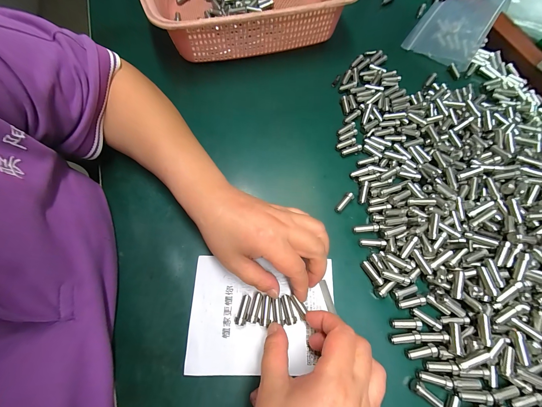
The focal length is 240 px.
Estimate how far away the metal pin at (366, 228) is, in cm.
26.9
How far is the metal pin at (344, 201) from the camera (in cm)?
28.0
